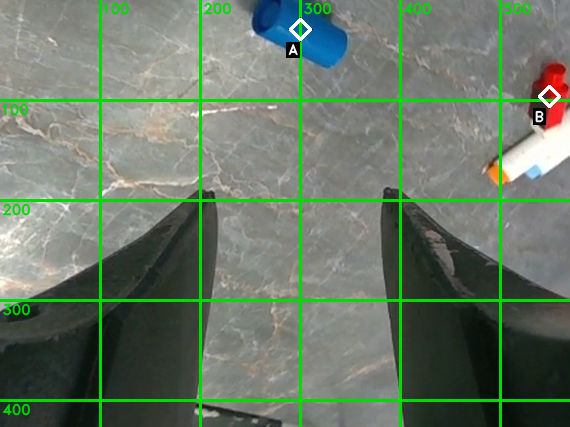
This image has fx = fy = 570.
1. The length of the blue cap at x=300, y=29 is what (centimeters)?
3 cm
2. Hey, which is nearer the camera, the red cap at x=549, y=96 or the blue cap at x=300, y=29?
the blue cap
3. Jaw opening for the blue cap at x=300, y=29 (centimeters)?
2 cm
